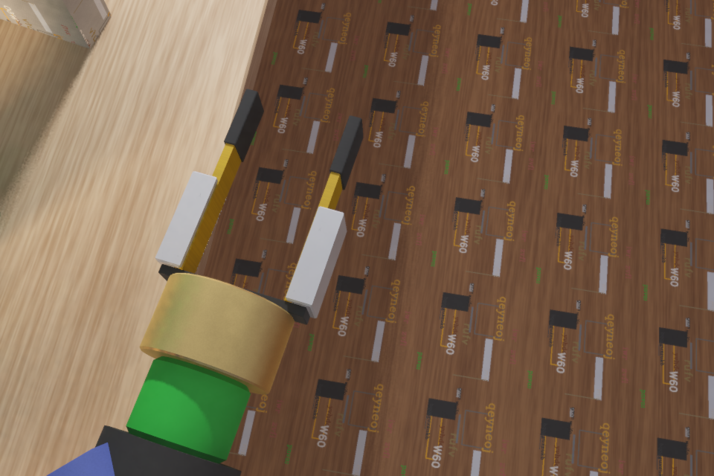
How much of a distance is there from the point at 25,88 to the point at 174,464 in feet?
1.19

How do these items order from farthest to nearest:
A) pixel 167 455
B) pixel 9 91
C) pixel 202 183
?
pixel 9 91 > pixel 202 183 > pixel 167 455

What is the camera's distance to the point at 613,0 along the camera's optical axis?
1757 millimetres

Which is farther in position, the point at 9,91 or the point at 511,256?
the point at 511,256

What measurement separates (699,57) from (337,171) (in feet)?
5.08

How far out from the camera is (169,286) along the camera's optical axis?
398mm

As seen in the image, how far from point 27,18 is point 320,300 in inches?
14.17

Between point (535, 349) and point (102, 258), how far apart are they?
1.08 m

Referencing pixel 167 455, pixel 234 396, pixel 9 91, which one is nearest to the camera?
pixel 167 455

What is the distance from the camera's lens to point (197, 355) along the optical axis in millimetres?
371

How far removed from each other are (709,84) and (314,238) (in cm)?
154.5

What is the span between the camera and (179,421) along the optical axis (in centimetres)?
37.0

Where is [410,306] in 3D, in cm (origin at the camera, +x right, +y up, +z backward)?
(10.8, -14.0, -146.8)

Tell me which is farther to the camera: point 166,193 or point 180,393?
point 166,193

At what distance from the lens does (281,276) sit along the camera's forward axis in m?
1.50

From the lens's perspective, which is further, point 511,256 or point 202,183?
point 511,256

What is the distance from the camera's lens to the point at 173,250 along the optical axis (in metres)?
0.42

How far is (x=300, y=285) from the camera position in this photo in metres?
0.41

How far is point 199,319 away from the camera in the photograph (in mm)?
378

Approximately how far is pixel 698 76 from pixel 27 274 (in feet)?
5.24

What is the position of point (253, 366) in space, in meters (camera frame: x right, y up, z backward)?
(-0.055, -0.068, -0.384)

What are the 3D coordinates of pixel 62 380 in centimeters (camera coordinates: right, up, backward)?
(-19.9, -9.6, -48.7)

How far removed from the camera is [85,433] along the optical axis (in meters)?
0.47
